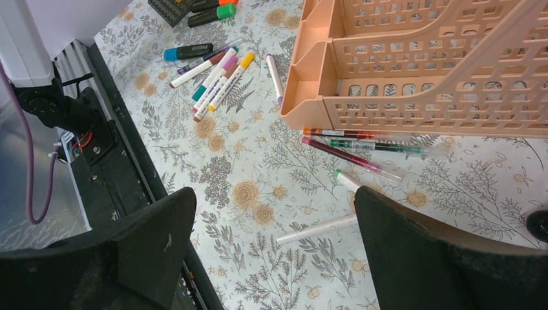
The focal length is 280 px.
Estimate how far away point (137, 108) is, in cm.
55.4
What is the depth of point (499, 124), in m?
0.298
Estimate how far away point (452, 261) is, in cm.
6.7
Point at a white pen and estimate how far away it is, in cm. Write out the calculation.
Pixel: (183, 79)
Opposite edges: (170, 86), (224, 54)
Span in the image = sqrt((224 - 170)^2 + (86 - 54)^2) = 63 px
Actual span ≈ 11.9 cm
Distance = focal length * actual span / span in the image = 280 * 11.9 / 63 = 52.9 cm
